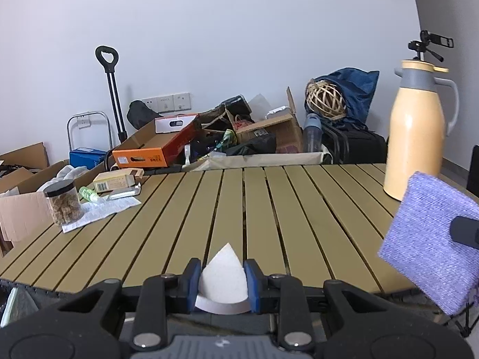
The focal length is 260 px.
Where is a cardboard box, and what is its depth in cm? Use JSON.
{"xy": [285, 127], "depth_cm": 88.9}
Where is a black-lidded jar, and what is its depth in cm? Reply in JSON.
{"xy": [65, 206], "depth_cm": 53.6}
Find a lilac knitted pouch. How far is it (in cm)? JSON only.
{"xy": [419, 247], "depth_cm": 16.4}
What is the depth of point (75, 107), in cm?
124.5
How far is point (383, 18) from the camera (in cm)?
95.6
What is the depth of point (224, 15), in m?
1.04
